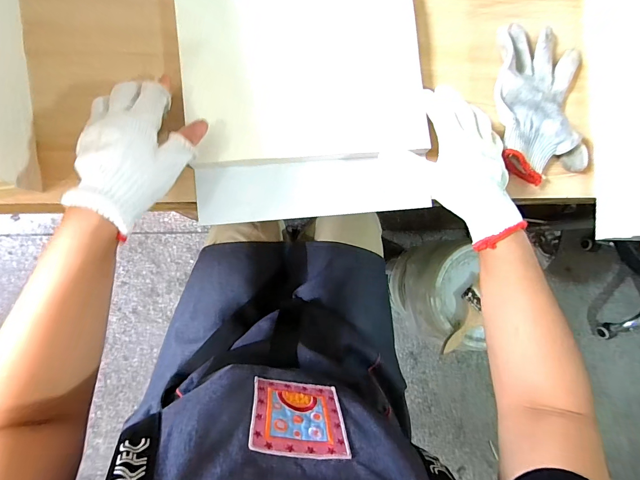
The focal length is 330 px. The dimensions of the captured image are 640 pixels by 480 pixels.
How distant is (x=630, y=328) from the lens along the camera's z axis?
119.9 centimetres

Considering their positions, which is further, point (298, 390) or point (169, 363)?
point (169, 363)

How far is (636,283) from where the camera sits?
1.281 m

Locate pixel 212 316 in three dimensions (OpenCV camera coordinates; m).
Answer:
(-0.157, 0.112, 0.478)

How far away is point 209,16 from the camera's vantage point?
341 millimetres

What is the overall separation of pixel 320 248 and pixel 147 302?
2.663 feet

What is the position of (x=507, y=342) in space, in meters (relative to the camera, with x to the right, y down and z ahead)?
(0.187, 0.103, 0.326)

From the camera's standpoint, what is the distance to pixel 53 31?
34.0cm

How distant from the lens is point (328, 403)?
0.309m

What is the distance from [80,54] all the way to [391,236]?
1.048 meters

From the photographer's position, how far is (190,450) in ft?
0.755

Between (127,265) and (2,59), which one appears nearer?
(2,59)

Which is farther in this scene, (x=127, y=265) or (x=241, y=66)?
(x=127, y=265)

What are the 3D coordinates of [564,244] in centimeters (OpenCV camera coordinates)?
(99.5, 1.7, 132.9)

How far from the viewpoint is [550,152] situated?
0.395 metres

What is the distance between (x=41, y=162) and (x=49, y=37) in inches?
5.17

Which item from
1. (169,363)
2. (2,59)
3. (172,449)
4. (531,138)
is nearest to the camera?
(172,449)

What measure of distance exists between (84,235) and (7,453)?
159mm

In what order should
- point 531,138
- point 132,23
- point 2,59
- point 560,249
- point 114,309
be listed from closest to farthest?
point 2,59 → point 132,23 → point 531,138 → point 114,309 → point 560,249

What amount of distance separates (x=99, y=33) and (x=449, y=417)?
1.387 meters

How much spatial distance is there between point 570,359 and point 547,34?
379 millimetres

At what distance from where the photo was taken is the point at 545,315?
307mm

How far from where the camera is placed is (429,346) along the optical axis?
1202 millimetres
